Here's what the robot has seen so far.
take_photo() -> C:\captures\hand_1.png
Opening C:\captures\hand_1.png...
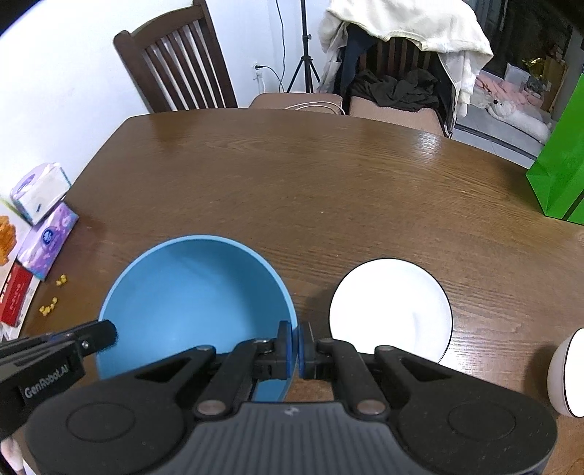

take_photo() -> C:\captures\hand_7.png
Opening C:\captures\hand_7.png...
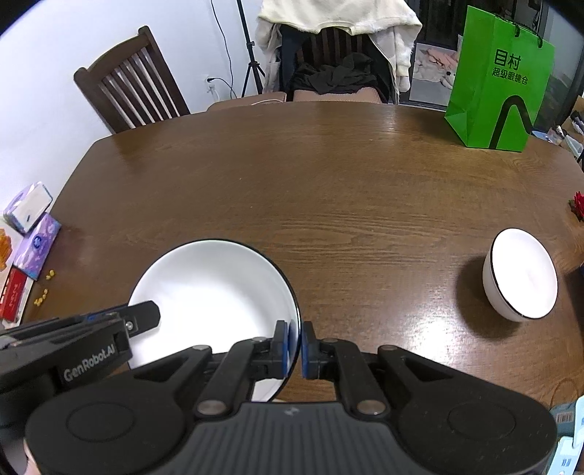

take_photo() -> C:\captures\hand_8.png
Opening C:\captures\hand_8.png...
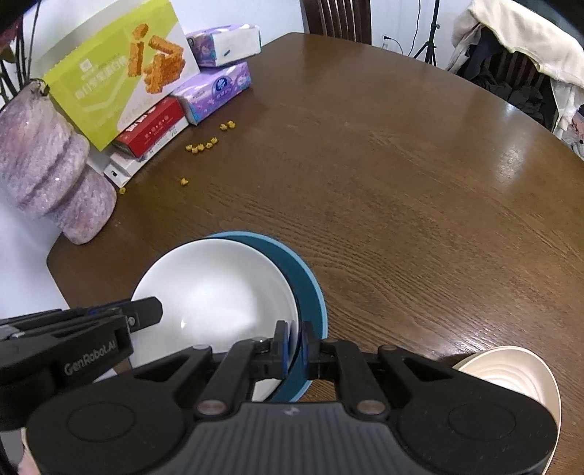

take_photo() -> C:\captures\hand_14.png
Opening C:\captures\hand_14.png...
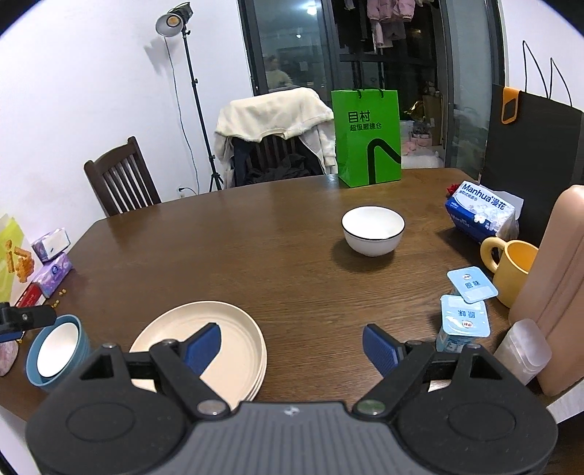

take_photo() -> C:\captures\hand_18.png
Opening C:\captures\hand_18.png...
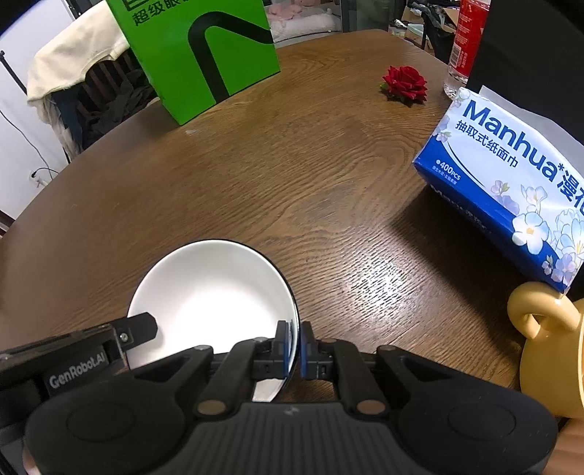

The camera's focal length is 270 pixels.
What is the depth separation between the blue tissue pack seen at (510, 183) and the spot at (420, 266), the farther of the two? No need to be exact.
8 cm
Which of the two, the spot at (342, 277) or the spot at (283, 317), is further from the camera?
the spot at (342, 277)
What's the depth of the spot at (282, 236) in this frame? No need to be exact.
23 cm
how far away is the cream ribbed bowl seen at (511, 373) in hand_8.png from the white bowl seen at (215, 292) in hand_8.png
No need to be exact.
28 cm
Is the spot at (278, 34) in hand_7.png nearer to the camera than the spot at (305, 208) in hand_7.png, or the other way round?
the spot at (305, 208) in hand_7.png
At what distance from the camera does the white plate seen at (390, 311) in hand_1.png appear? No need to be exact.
25 cm
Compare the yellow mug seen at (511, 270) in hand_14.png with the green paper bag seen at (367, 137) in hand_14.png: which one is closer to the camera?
the yellow mug
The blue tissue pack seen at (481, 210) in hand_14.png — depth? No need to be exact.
40 cm
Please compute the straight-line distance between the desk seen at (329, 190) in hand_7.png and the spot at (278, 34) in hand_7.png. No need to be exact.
95 cm
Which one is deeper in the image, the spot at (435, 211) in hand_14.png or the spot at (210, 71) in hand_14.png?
the spot at (210, 71) in hand_14.png
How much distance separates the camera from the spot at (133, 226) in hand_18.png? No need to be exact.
26 cm
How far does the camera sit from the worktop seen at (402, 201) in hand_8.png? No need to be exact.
30 cm
